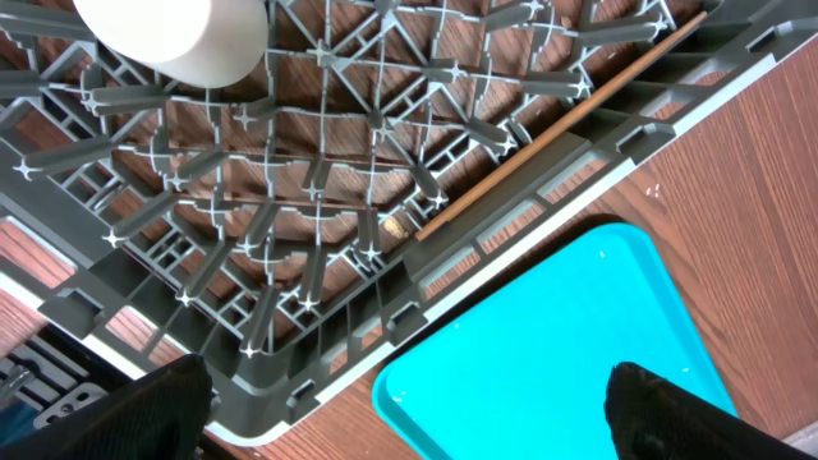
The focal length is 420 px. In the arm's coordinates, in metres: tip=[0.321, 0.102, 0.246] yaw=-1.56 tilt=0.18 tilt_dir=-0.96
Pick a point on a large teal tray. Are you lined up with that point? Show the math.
Large teal tray: pixel (577, 358)
Spot straight below the gripper: (362, 168)
Error right in the picture: about 0.216 m
Error up in the picture: about -0.205 m
Picture right, in the arm's axes = (cos(yaw), sin(yaw)) = (cos(-1.56), sin(-1.56)) = (0.011, -1.000)
Picture up, in the arm's axes = (-sin(yaw), cos(yaw)) = (1.000, 0.011)
Move = error right * picture right + error up * picture up = 0.216 * (0.011, -1.000) + (-0.205) * (1.000, 0.011) = (-0.203, -0.218) m
Goal = tip + move = (0.321, 0.102) + (-0.203, -0.218) = (0.118, -0.116) m
Length of the move = sqrt((-0.203)^2 + (-0.218)^2) = 0.298 m
Lined up (within 0.02 m)? 0.298 >= 0.02, so no
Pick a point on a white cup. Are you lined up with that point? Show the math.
White cup: pixel (179, 31)
Spot straight below the gripper: (362, 168)
Error right in the picture: about -0.082 m
Error up in the picture: about 0.083 m
Picture right, in the arm's axes = (cos(yaw), sin(yaw)) = (cos(-1.56), sin(-1.56)) = (0.011, -1.000)
Picture up, in the arm's axes = (-sin(yaw), cos(yaw)) = (1.000, 0.011)
Move = error right * picture right + error up * picture up = -0.082 * (0.011, -1.000) + 0.083 * (1.000, 0.011) = (0.082, 0.083) m
Goal = tip + move = (0.321, 0.102) + (0.082, 0.083) = (0.403, 0.185) m
Length of the move = sqrt(0.082^2 + 0.083^2) = 0.117 m
Lined up (within 0.02 m)? 0.117 >= 0.02, so no
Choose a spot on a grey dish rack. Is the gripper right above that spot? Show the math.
Grey dish rack: pixel (382, 192)
Spot straight below the gripper: (362, 168)
Error right in the picture: about 0.016 m
Error up in the picture: about -0.022 m
Picture right, in the arm's axes = (cos(yaw), sin(yaw)) = (cos(-1.56), sin(-1.56)) = (0.011, -1.000)
Picture up, in the arm's axes = (-sin(yaw), cos(yaw)) = (1.000, 0.011)
Move = error right * picture right + error up * picture up = 0.016 * (0.011, -1.000) + (-0.022) * (1.000, 0.011) = (-0.022, -0.016) m
Goal = tip + move = (0.321, 0.102) + (-0.022, -0.016) = (0.299, 0.086) m
Length of the move = sqrt((-0.022)^2 + (-0.016)^2) = 0.027 m
Lined up (within 0.02 m)? 0.027 >= 0.02, so no
